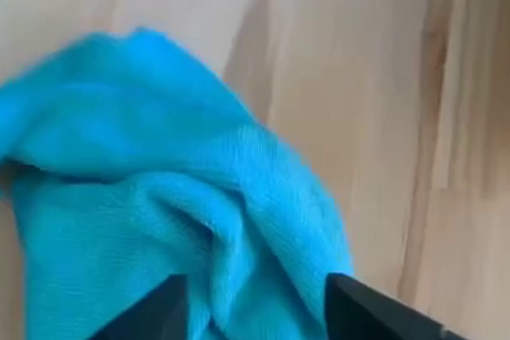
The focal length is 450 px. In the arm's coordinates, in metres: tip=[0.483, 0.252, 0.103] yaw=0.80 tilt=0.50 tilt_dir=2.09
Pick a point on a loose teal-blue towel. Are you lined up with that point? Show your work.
Loose teal-blue towel: at (171, 243)
Where the gripper would land: (223, 283)
Offset right in the image ≈ -0.020 m
Offset up in the image ≈ 0.015 m
Image right, in the arm's axes = (cos(yaw), sin(yaw)) = (cos(0.80), sin(0.80)) = (0.697, 0.717)
Image up, in the arm's axes = (-sin(yaw), cos(yaw)) = (-0.717, 0.697)
Move = offset right * image right + offset up * image up = -0.020 * (0.697, 0.717) + 0.015 * (-0.717, 0.697) = (-0.025, -0.004) m
New position = tip + move = (0.483, 0.252) + (-0.025, -0.004) = (0.458, 0.248) m
Length of the move = sqrt((-0.025)^2 + (-0.004)^2) = 0.025 m
Lined up (within 0.02 m)? 0.025 >= 0.02, so no
